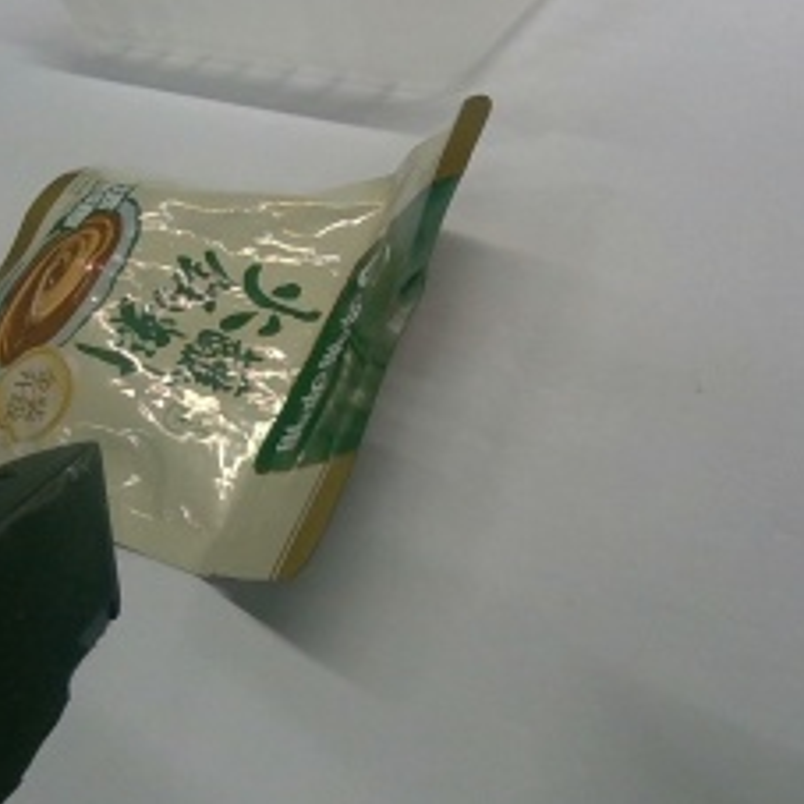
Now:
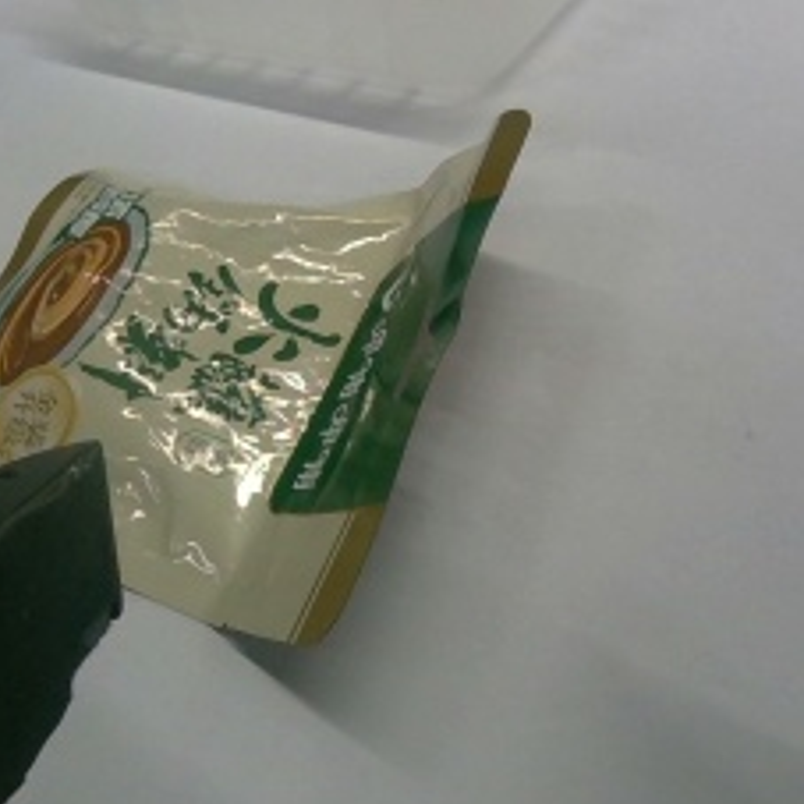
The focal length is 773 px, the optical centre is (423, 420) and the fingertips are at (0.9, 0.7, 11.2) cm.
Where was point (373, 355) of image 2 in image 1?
[350, 327]
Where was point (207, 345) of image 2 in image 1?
[195, 323]
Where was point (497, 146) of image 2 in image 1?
[460, 130]
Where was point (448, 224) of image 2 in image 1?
[415, 204]
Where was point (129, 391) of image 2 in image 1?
[121, 367]
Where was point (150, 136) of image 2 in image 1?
[140, 135]
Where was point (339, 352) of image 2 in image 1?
[319, 326]
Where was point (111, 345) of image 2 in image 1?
[104, 326]
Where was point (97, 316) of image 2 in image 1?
[91, 300]
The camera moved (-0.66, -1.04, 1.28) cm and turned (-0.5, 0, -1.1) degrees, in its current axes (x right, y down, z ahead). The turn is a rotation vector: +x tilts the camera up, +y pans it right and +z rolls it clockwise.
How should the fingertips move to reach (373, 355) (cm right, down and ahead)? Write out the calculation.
In image 1: (350, 327)
Lens distortion: small
With the camera's turn undone = (350, 327) rotated by (0.5, 0, 1.1) degrees = (352, 319)
Shift in y = 319 - 355 = -36 px
Pixels from centre = 319 - 420 = -101 px
Depth = (focal length · move down - pixels from centre · move ahead) / shift = (773 · (-1.04) - (-101) · 1.28) / (-36) = (-803.92 - (-129.28)) / (-36) = -674.64 / (-36) = 18.7 cm
Right of the camera = (x - centre x) · depth / focal length = (373 - 423) · 18.7 / 773 = -1.2 cm
Down from the camera = (y - centre y) · depth / focal length = (355 - 420) · 18.7 / 773 = -1.6 cm
From the fingertips = (right, down, depth) - fingertips = (-1.2, -1.6, 18.7) - (0.9, 0.7, 11.2) = (-2.1, -2.3, 7.5) cm
Would closing now pinch that exact spot? no
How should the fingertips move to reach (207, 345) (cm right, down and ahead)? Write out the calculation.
In image 1: (195, 323)
Lens distortion: small
With the camera's turn undone = (195, 323) rotated by (0.5, 0, 1.1) degrees = (197, 312)
Shift in y = 312 - 345 = -33 px
Pixels from centre = 312 - 420 = -108 px
Depth = (focal length · move down - pixels from centre · move ahead) / shift = (773 · (-1.04) - (-108) · 1.28) / (-33) = (-803.92 - (-138.24)) / (-33) = -665.68 / (-33) = 20.2 cm
Right of the camera = (x - centre x) · depth / focal length = (207 - 423) · 20.2 / 773 = -5.6 cm
Down from the camera = (y - centre y) · depth / focal length = (345 - 420) · 20.2 / 773 = -2.0 cm
From the fingertips = (right, down, depth) - fingertips = (-5.6, -2.0, 20.2) - (0.9, 0.7, 11.2) = (-6.5, -2.7, 9.0) cm
Would closing now pinch that exact spot? no
